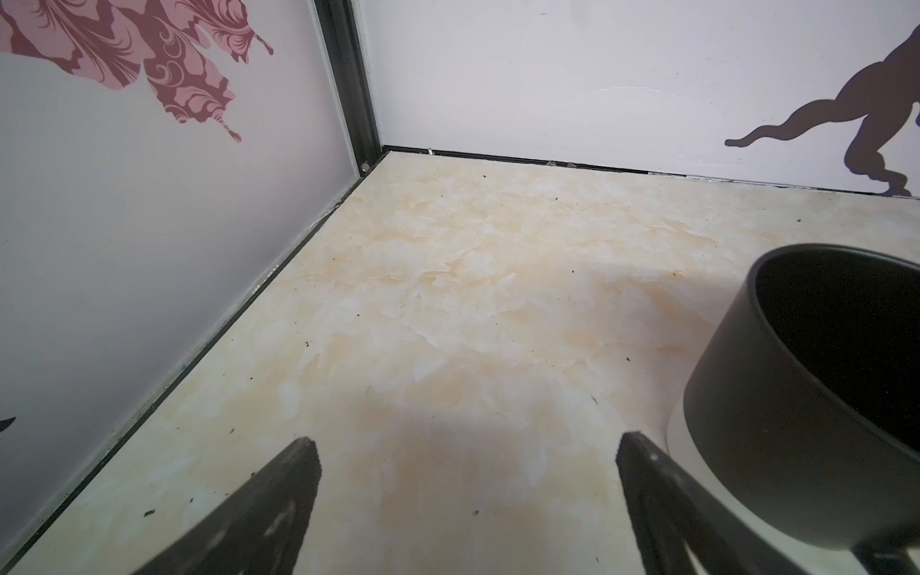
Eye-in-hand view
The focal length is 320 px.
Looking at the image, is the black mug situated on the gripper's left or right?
right
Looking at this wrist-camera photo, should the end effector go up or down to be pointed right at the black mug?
up
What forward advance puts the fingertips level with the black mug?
0.3 inches
